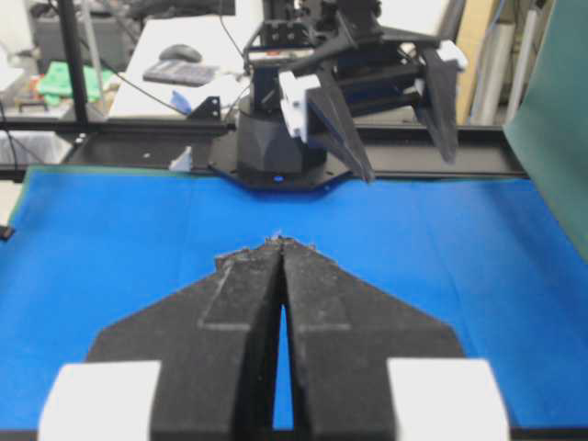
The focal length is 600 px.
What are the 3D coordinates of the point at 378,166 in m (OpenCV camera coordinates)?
(0.128, -0.090, 0.860)

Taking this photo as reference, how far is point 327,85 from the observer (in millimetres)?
414

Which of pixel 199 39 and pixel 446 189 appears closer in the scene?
pixel 446 189

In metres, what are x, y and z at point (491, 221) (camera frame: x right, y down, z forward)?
(0.247, -0.009, 0.734)

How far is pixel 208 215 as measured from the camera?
73.2 centimetres

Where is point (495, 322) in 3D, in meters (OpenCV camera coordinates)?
(0.196, 0.090, 0.571)

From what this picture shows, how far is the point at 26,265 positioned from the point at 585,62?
663 mm

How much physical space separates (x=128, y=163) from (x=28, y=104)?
221.4 centimetres

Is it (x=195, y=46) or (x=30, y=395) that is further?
(x=195, y=46)

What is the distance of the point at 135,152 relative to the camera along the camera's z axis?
0.894 meters

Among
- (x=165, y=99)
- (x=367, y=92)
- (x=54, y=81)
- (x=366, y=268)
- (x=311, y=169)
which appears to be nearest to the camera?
(x=367, y=92)

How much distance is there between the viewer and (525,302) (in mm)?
599

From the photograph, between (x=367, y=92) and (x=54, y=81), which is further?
(x=54, y=81)

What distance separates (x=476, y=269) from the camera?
64.6cm

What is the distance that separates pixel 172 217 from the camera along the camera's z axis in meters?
0.728

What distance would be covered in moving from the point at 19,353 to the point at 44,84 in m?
2.707

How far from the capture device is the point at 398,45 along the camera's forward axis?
1.420 ft

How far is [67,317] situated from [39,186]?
0.934 feet

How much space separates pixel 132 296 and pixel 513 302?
38.1cm

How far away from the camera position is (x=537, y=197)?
0.789 meters

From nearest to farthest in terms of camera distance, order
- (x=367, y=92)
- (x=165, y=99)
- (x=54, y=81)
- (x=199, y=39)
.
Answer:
(x=367, y=92) → (x=165, y=99) → (x=199, y=39) → (x=54, y=81)

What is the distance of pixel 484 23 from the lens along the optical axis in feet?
8.069

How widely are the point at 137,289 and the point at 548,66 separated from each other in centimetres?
59.1
